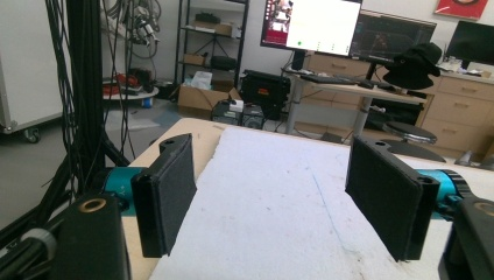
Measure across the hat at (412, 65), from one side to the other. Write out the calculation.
Actual size ~ 25.4 cm
Opposite edges: (410, 89), (414, 46)
Size in pixels = sqrt((414 - 410)**2 + (89 - 46)**2) = 43 px
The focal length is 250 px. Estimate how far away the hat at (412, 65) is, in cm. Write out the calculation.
Depth = focal length * actual size / size in pixels = 250 * 25.4 / 43 = 147.7 cm
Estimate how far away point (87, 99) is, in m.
1.024
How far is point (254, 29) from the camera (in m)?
3.116
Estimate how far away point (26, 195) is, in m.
1.226
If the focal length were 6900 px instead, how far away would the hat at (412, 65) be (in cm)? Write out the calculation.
Depth = focal length * actual size / size in pixels = 6900 * 25.4 / 43 = 4075.8 cm
